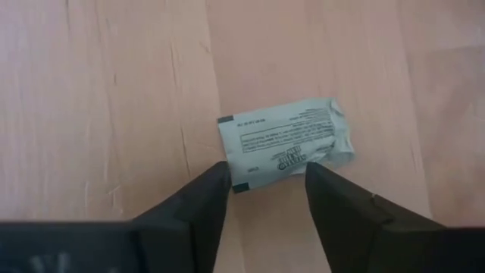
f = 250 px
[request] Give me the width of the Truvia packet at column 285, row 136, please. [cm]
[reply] 3.1 cm
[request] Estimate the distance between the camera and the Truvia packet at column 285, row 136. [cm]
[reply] 10.9 cm
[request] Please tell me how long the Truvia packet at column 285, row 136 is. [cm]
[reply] 5.6 cm
